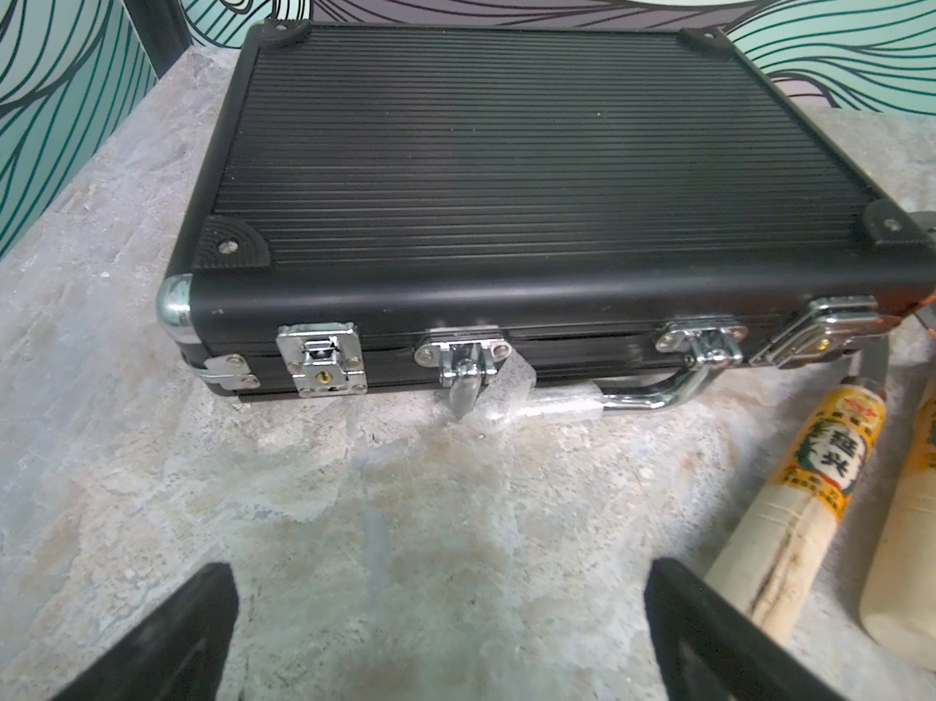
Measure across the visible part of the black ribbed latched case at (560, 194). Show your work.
True size ≈ 28.7 cm
Edges: (186, 213), (868, 179)
Size in the image = √((868 − 186)² + (213 − 179)²) = 683 px
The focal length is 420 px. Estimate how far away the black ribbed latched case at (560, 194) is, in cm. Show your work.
Distance from the camera = focal length × true size / size in the image = 420 × 28.7 / 683 = 17.6 cm
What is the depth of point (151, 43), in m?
0.363
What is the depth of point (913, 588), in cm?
13.8
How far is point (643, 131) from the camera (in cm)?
20.1
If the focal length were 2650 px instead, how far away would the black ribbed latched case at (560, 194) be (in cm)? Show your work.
Distance from the camera = focal length × true size / size in the image = 2650 × 28.7 / 683 = 111.4 cm
